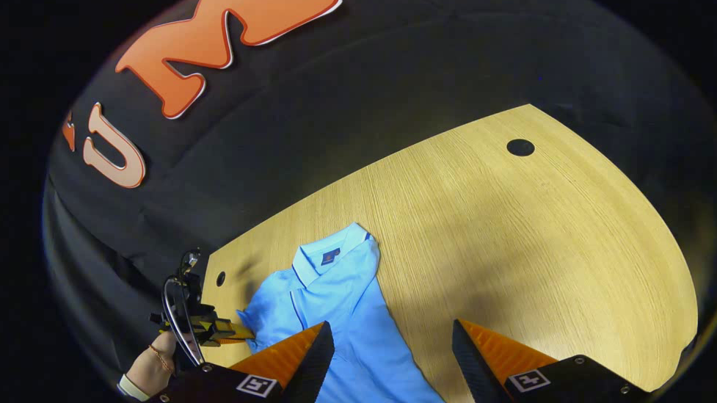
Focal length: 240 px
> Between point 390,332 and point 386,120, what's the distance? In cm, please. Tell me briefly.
The distance of point 390,332 from point 386,120 is about 42.4 centimetres.
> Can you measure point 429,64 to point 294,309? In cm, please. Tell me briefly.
As the crow flies, point 429,64 to point 294,309 is 55.5 centimetres.
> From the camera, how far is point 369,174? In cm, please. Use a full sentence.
In this image, the depth of point 369,174 is roughly 54.5 centimetres.
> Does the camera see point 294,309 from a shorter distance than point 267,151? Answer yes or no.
yes
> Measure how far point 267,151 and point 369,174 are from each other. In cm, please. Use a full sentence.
The direct distance between point 267,151 and point 369,174 works out to 23.7 centimetres.
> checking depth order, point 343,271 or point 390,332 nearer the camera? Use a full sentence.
Checking point 343,271 against point 390,332, the one with less depth is point 390,332.
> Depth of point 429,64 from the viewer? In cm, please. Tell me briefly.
Point 429,64 lies at roughly 33.4 centimetres from the camera.
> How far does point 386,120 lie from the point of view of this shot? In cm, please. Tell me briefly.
The scene depth at point 386,120 is 44.6 centimetres.
